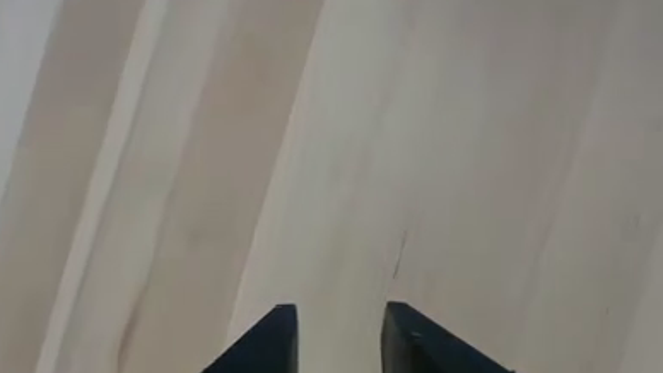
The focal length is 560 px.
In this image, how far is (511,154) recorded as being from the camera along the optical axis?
0.28m

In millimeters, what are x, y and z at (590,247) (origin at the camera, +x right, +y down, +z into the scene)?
(125, 30, 278)

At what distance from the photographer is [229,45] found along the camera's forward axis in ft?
0.96

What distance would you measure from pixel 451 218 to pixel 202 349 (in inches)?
5.64

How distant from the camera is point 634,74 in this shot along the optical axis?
28.8 centimetres

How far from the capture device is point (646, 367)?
0.885ft

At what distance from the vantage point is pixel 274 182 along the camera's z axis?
0.934 feet

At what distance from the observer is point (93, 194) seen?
0.29m

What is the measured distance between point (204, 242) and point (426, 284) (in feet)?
0.38

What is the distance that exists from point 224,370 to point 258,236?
0.689 ft

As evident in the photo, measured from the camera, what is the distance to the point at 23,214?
0.935ft

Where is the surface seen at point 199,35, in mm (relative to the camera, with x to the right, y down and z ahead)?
(-71, -79, 295)

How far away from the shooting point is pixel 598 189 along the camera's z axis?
28.1 cm

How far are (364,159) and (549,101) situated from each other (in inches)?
3.74

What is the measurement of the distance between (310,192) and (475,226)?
84 mm

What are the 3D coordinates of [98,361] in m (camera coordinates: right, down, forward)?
(-0.123, 0.092, 0.275)

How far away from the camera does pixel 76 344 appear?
0.28 m

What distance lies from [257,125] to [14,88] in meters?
0.14
